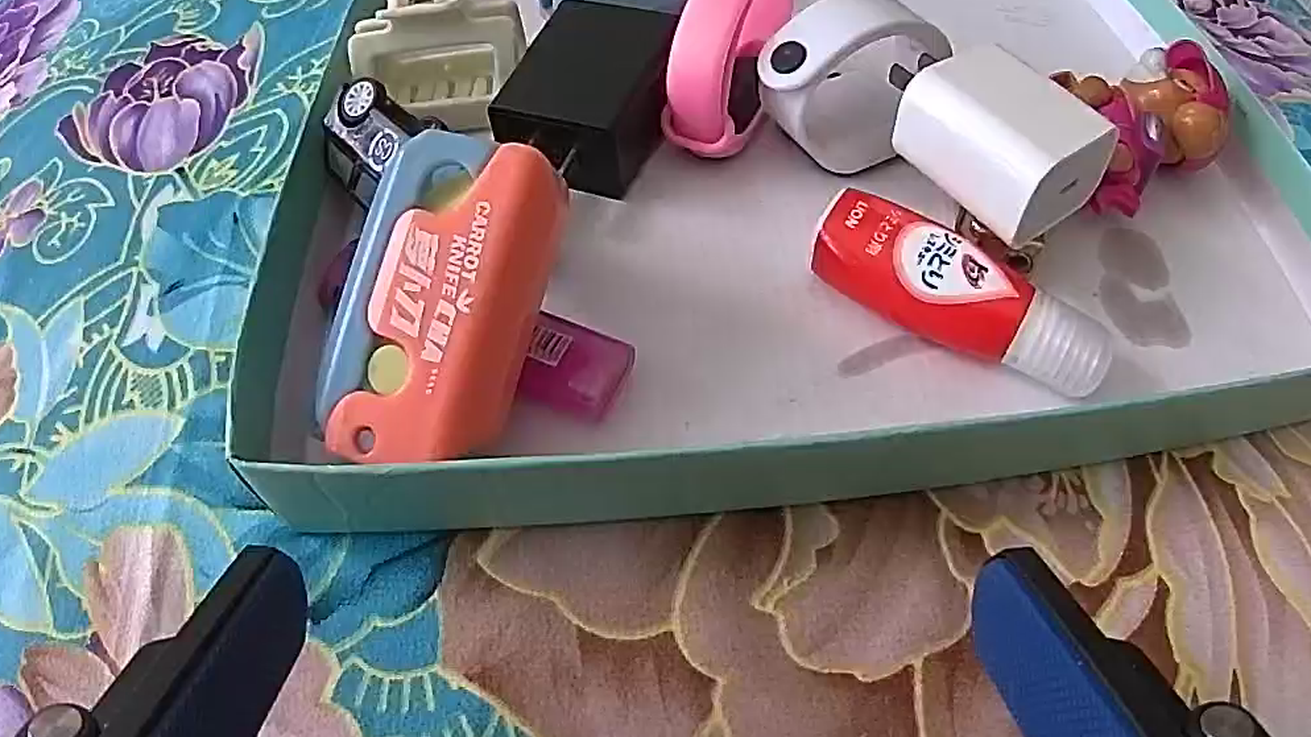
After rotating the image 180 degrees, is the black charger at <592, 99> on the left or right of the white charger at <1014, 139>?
Right
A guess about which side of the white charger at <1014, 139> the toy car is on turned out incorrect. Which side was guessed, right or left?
Right
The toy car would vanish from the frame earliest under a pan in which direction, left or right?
Right
